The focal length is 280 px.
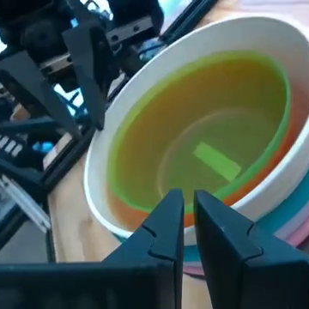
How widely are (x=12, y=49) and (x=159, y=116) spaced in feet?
0.395

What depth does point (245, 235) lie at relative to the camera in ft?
0.226

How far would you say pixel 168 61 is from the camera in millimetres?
209

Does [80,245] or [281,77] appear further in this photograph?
[80,245]

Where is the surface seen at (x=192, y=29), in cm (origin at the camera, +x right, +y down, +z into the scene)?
(8.8, -28.6, 63.5)

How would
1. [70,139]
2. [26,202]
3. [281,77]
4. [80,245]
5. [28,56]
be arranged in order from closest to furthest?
[281,77] < [28,56] < [80,245] < [26,202] < [70,139]

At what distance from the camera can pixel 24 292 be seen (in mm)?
36

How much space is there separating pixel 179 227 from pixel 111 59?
18.9 centimetres

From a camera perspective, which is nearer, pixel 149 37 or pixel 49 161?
pixel 149 37

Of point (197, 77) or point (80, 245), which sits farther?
point (80, 245)

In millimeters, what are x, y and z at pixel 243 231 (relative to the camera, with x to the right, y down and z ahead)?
(23, 20, 71)

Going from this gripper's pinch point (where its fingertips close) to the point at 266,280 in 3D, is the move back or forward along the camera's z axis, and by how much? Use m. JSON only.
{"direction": "back", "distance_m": 0.058}

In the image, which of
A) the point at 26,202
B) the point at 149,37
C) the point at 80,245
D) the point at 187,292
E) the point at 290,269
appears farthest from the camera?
the point at 26,202

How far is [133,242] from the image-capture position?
65mm

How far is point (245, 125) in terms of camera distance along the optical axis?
0.186 meters

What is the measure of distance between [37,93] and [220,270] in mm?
178

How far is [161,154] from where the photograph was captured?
0.215m

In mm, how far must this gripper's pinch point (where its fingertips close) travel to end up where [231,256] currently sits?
42

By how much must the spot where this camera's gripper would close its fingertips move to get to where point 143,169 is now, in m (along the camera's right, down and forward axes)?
(-0.024, -0.008, 0.097)

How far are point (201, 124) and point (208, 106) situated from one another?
0.014 meters

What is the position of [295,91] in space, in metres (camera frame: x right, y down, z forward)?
(0.078, -0.035, 0.150)

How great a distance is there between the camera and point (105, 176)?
0.186 meters

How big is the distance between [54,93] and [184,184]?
0.112 metres

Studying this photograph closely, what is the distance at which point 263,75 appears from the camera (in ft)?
0.559

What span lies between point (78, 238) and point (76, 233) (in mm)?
17

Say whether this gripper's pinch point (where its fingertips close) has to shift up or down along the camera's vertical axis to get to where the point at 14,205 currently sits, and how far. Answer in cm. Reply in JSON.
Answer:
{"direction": "down", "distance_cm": 10.4}

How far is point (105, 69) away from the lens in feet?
0.763
